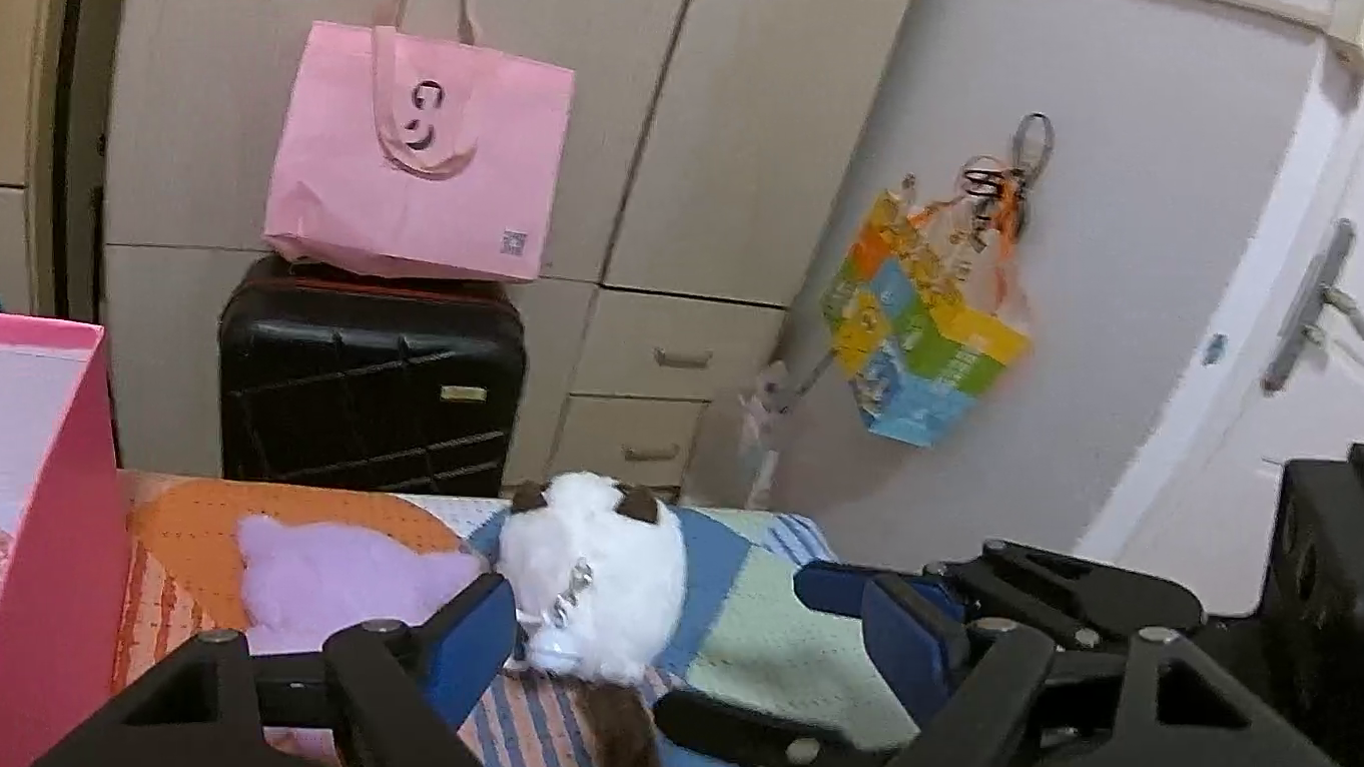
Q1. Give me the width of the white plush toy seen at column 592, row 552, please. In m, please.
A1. 0.074 m

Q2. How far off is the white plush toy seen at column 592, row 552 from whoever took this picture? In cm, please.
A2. 26.9 cm

